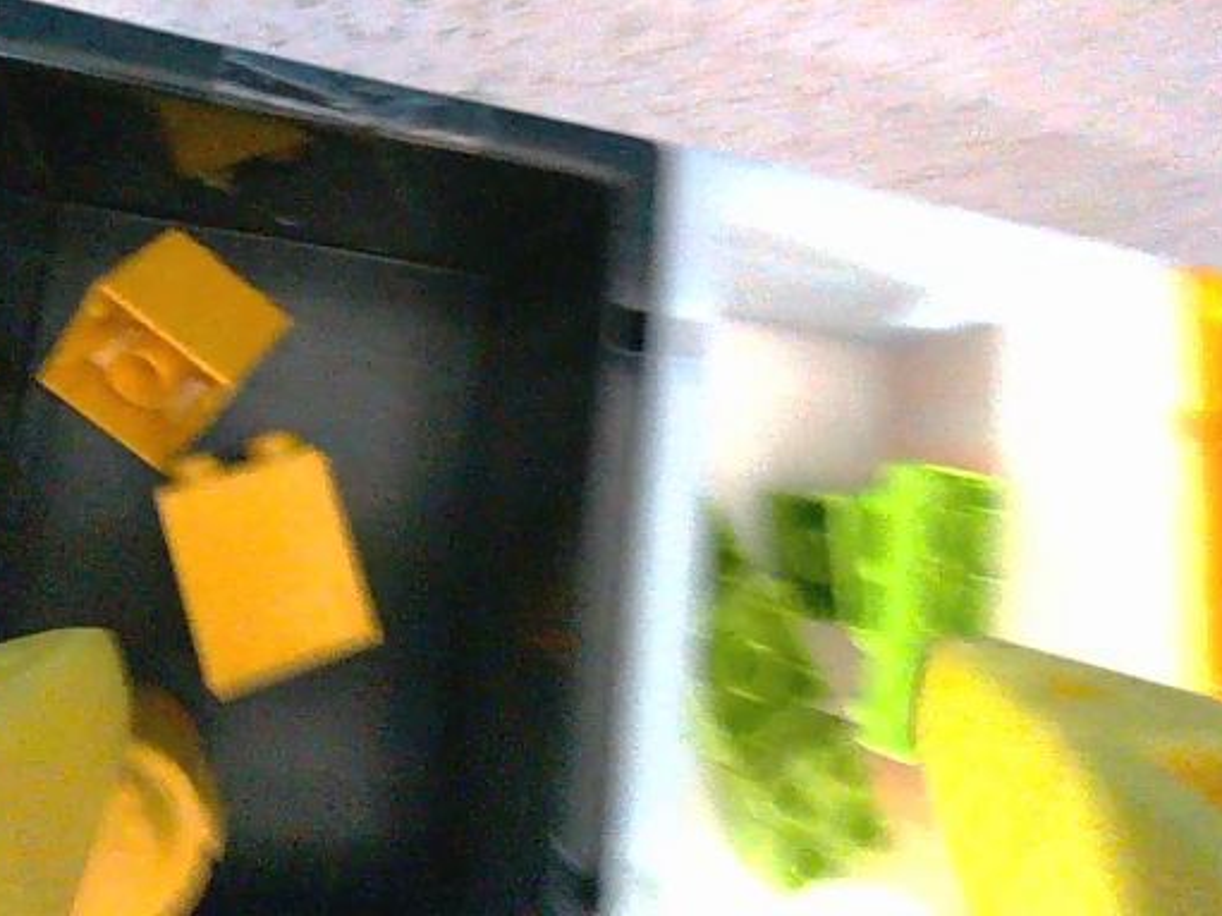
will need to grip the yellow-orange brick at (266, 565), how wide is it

I'd estimate 3.2 cm.

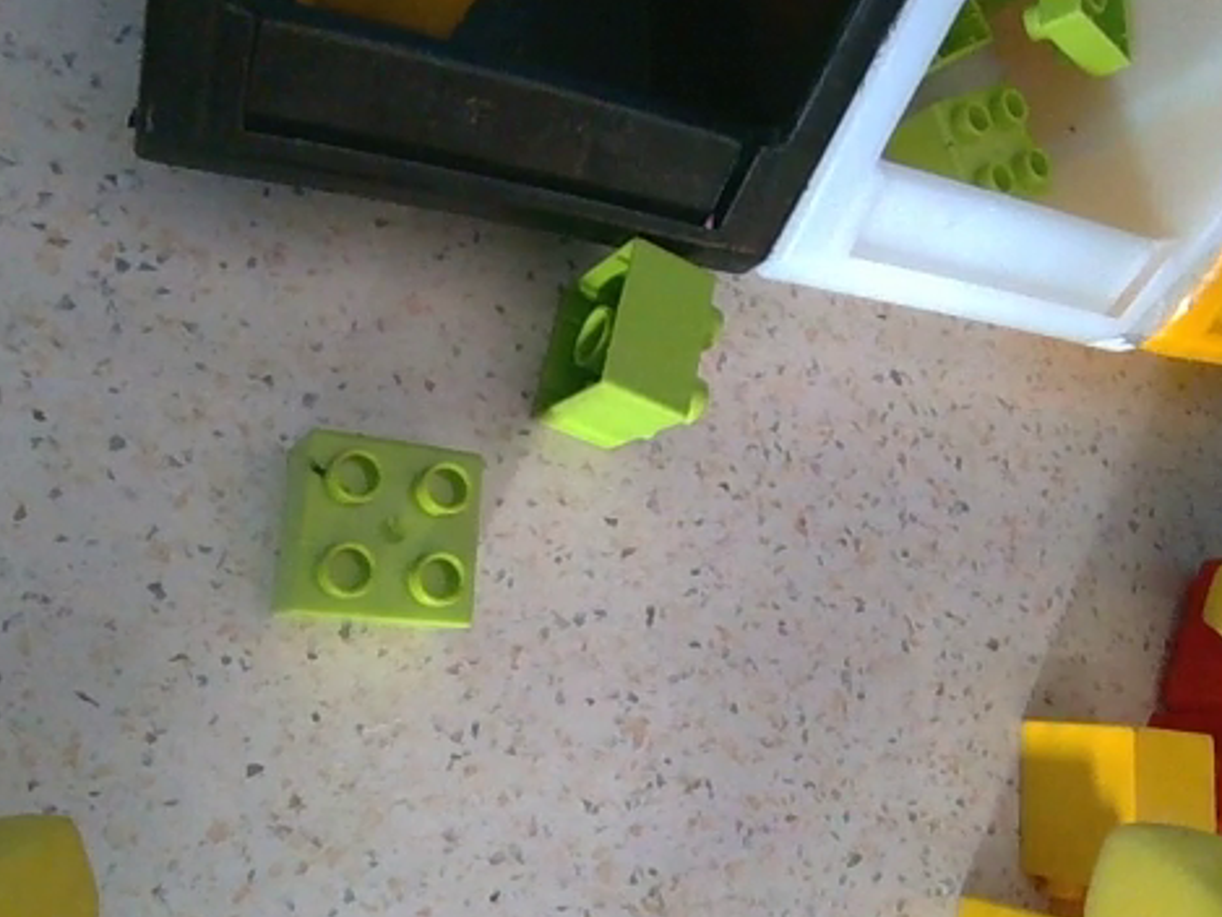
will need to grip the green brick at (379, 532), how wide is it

I'd estimate 3.4 cm.

